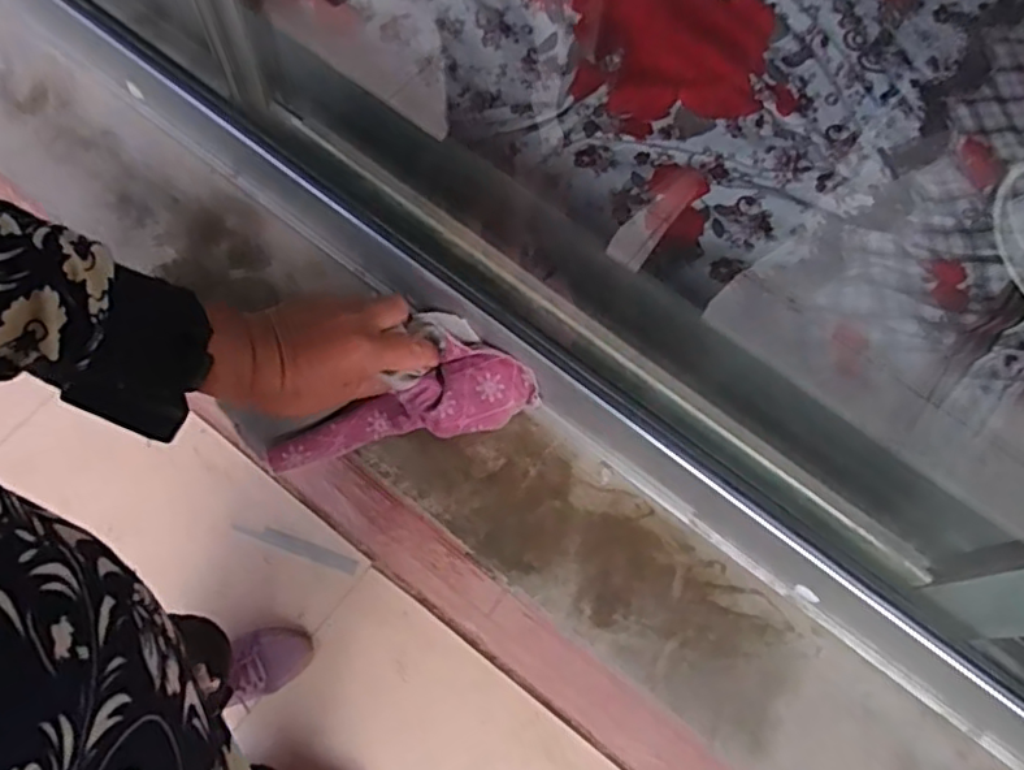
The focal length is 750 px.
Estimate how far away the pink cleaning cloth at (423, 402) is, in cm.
53.0
